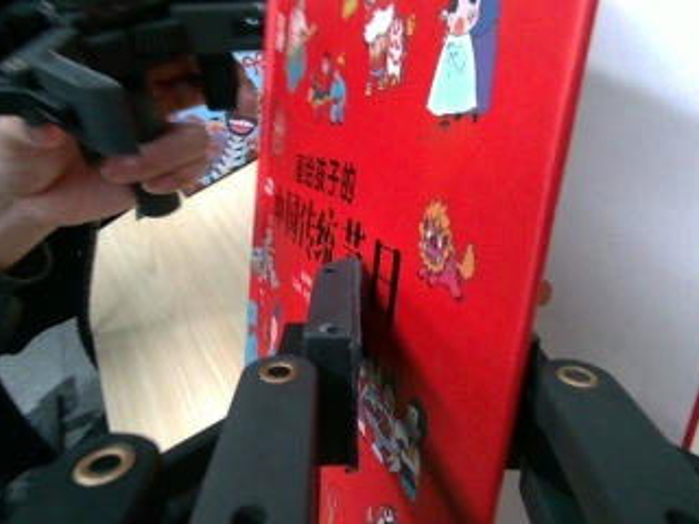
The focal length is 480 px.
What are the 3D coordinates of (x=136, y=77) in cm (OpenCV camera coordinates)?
(-9.9, -8.6, 22.1)

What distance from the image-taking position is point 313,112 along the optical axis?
0.14 m

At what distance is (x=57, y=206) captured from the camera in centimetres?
26.4

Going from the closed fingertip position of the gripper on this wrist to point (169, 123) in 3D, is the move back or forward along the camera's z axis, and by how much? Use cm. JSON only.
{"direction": "forward", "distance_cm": 13.2}

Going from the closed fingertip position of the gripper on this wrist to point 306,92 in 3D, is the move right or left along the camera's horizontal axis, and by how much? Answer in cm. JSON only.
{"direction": "left", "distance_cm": 2.3}

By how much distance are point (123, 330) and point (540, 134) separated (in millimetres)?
398

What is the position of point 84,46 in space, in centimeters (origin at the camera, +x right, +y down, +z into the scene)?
(-10.5, -8.5, 18.8)

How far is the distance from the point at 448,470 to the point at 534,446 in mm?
13

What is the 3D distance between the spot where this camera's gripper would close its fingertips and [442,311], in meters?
0.04

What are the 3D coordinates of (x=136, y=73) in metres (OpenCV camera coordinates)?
(-0.097, -0.086, 0.216)

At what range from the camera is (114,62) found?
20.0cm

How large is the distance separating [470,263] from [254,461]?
0.04 meters

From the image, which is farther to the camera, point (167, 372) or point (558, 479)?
point (167, 372)

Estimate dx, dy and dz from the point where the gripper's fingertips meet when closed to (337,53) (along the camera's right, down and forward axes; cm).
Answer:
(-1.3, -5.8, 0.5)

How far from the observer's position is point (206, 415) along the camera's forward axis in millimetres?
294

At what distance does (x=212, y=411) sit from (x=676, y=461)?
28.2 centimetres

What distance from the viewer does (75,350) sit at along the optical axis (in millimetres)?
1483

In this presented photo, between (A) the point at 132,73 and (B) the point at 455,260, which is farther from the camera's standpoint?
(A) the point at 132,73

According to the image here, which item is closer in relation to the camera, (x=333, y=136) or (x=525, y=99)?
(x=525, y=99)

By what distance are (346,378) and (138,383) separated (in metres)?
0.32

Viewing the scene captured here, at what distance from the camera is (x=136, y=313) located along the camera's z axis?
39.5 cm

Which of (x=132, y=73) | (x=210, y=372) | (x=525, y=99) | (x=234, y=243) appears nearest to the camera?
(x=525, y=99)

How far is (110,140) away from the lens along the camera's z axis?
14.6 cm

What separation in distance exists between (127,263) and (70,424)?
41.61 inches

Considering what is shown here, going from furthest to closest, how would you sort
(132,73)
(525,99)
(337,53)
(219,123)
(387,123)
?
1. (219,123)
2. (132,73)
3. (337,53)
4. (387,123)
5. (525,99)

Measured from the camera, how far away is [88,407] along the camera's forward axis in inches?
50.54

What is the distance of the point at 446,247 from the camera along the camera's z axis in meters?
0.07
